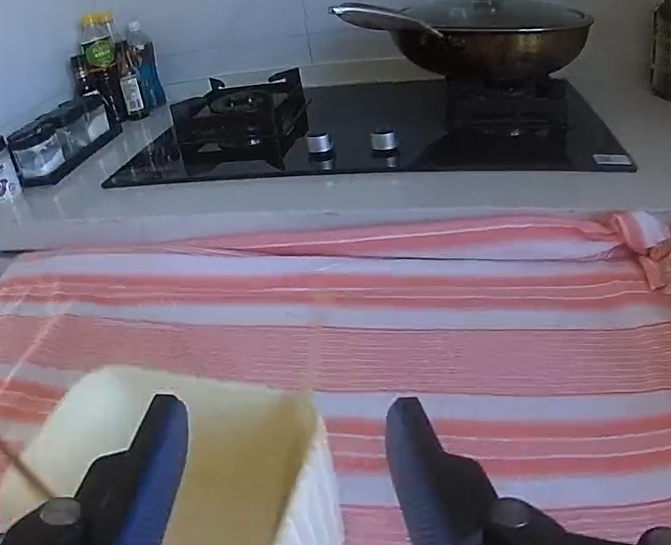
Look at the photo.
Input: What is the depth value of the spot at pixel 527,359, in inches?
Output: About 17.6 inches.
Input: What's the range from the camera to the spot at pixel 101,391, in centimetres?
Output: About 30.9 centimetres.
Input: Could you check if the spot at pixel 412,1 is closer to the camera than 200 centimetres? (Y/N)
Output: Y.
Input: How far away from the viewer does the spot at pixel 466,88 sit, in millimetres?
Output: About 739 millimetres.
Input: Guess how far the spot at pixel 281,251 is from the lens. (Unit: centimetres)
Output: About 60.6 centimetres.
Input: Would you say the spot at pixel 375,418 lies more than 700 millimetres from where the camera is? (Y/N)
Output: N.
